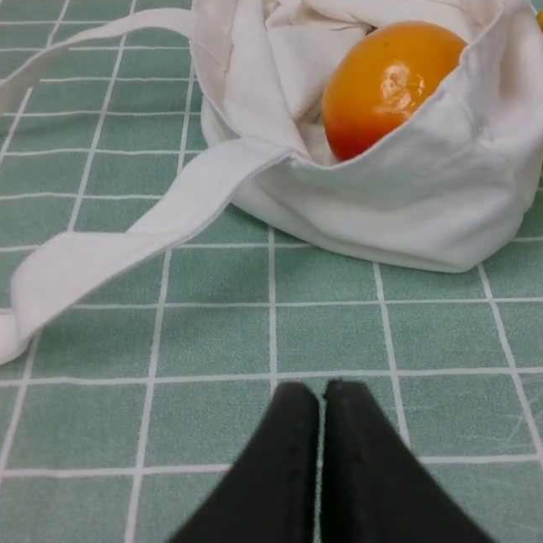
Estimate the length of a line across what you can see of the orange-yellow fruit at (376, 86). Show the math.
Physical size ≈ 7.1 cm
Edge pixels: (326, 136), (438, 25)
Apparent size = sqrt((438 - 326)^2 + (136 - 25)^2) = 158 px
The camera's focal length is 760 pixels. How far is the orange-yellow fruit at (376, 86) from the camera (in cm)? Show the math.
Depth = focal length * physical size / apparent size = 760 * 7.1 / 158 = 34.2 cm
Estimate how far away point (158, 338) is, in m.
0.310
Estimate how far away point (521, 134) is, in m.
0.298
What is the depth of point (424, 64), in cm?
33.2
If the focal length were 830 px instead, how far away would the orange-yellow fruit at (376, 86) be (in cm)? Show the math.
Depth = focal length * physical size / apparent size = 830 * 7.1 / 158 = 37.3 cm
